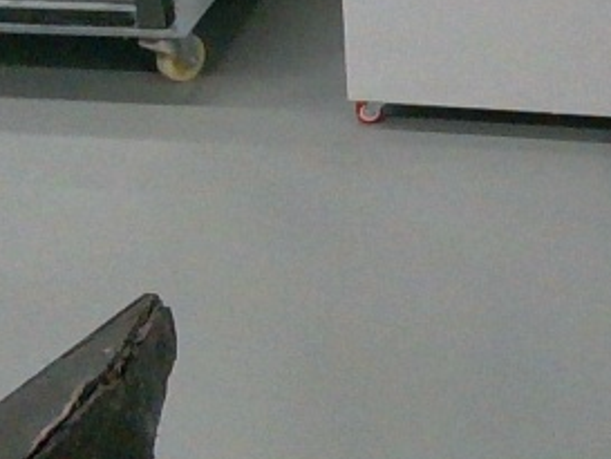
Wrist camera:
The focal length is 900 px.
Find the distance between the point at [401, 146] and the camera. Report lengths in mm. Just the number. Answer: 1039
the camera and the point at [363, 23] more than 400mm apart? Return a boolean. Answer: true
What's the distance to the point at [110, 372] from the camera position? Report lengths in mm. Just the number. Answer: 89
